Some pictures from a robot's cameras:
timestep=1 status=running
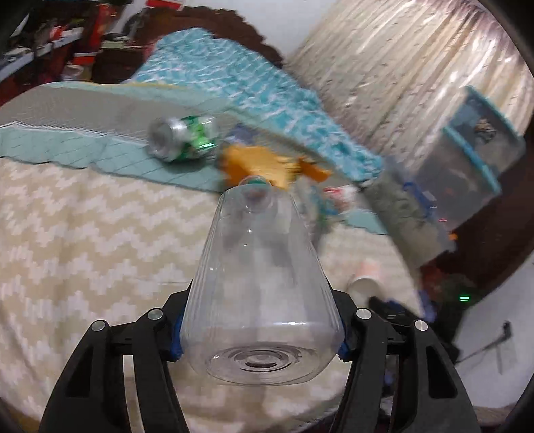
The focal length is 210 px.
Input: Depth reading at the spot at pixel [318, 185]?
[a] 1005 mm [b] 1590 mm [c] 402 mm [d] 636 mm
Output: c
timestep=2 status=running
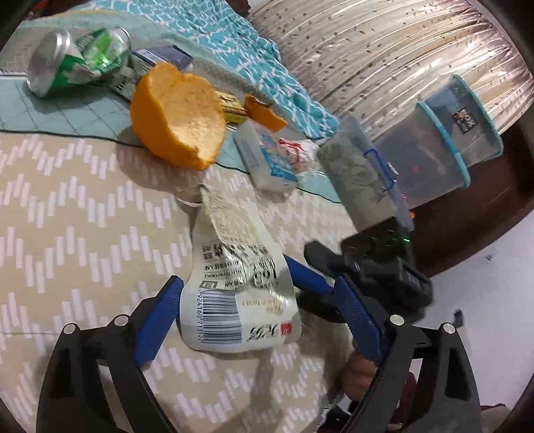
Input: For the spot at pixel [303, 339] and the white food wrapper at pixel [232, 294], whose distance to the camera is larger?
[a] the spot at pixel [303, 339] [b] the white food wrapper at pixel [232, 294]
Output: a
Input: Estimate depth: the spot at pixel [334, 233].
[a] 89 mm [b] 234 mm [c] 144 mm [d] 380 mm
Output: d
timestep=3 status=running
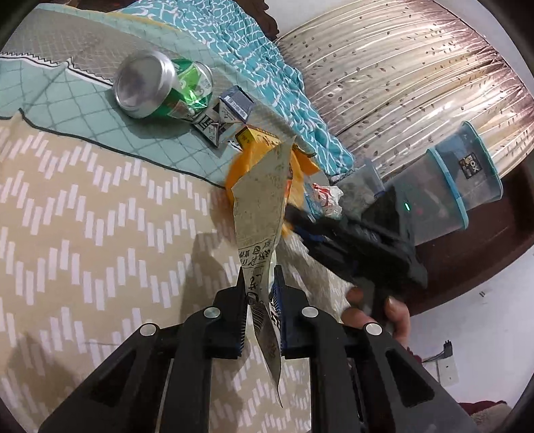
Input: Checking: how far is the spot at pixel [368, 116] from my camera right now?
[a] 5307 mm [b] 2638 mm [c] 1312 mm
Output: c
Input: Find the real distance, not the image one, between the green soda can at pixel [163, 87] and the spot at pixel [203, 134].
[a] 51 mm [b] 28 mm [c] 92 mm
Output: c
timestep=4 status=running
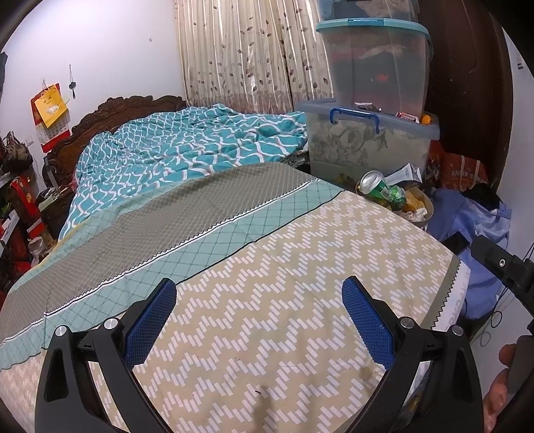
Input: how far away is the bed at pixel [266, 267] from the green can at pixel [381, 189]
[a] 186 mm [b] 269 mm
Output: b
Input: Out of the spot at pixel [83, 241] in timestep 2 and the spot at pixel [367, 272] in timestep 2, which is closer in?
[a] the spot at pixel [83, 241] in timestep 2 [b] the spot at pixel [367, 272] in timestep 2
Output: a
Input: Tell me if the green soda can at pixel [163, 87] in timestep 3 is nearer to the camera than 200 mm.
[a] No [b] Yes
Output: b
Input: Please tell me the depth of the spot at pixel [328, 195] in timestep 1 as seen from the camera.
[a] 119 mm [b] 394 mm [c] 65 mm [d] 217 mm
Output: b
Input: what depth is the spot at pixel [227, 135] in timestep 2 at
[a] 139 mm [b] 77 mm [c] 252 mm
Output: c
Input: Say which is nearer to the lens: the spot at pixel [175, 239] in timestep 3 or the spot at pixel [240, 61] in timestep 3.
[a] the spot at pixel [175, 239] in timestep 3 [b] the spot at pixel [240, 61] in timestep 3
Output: a
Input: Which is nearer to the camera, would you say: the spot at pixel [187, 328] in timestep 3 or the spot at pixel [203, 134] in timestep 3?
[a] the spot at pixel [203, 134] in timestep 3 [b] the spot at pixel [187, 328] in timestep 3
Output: b
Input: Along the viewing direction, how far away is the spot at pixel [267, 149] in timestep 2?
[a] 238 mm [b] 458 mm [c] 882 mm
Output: a
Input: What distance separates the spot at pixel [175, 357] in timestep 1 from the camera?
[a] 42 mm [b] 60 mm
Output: b
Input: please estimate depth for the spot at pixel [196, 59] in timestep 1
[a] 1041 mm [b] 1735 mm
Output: a
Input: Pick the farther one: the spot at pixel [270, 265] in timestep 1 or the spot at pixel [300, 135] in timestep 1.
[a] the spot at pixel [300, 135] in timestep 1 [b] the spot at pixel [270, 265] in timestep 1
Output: a
